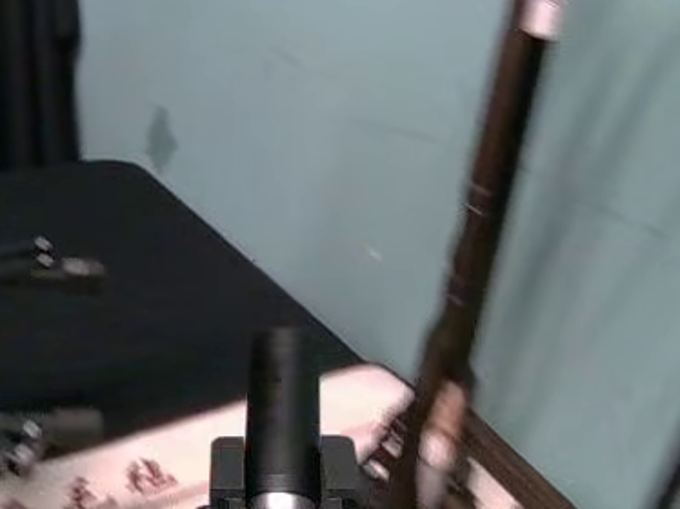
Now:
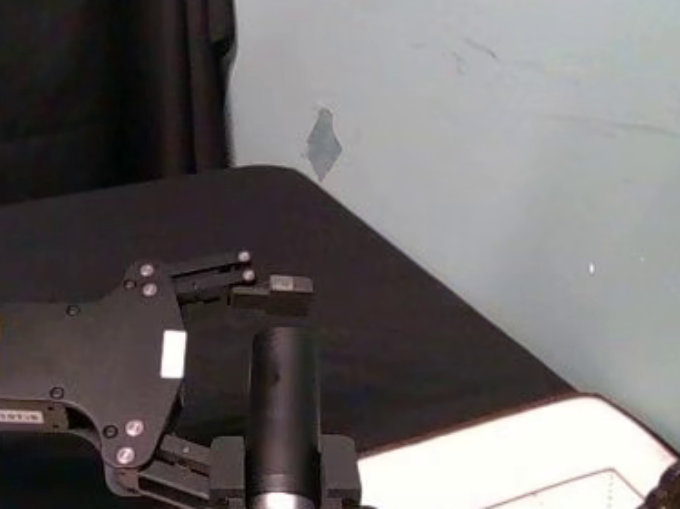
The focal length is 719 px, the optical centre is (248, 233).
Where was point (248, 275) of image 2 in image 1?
[44, 259]
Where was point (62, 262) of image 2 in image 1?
out of view
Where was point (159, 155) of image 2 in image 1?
[5, 148]
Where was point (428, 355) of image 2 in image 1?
[239, 333]
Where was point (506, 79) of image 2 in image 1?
[306, 85]
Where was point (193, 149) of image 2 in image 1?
[41, 143]
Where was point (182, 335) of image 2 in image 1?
out of view
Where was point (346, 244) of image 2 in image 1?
[176, 234]
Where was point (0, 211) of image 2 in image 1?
out of view
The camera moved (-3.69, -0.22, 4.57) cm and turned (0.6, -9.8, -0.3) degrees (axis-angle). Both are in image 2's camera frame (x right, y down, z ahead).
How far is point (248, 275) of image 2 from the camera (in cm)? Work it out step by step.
Same point in image 1: (44, 259)
Lens distortion: small
With the camera's turn undone = (44, 259) rotated by (-0.6, 9.8, 0.3) degrees = (172, 265)
Disparity in x = 172 − 248 = -76 px
Pixels from centre = 172 − 248 = -76 px
Depth = (focal length × move right − pixels from centre × move ahead) / disparity = (719 × (-3.69) − (-76) × 4.57) / (-76) = (-2653.11 − (-347.32)) / (-76) = -2305.79 / (-76) = 30.3 cm
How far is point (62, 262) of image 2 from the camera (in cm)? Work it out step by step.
Same point in image 1: out of view, so can't triangulate
Depth by eye ≈ 59.9 cm
